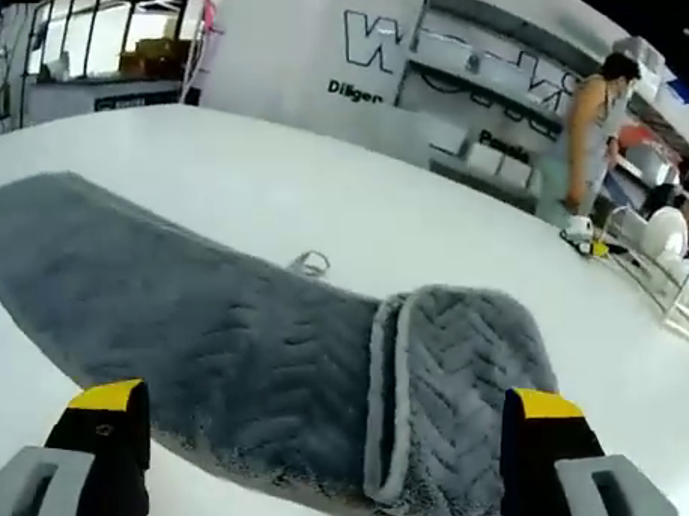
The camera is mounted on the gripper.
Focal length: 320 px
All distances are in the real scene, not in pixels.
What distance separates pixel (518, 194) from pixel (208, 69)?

About 2.70 m

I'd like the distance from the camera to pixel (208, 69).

About 2.24 m

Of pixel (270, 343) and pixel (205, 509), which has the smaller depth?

Pixel (205, 509)

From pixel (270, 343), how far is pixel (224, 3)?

About 3.00 m

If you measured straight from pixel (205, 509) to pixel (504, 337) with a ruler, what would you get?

About 0.22 m

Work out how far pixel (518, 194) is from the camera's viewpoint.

About 2.02 m

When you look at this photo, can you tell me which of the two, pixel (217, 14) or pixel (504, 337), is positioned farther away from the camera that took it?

Pixel (217, 14)

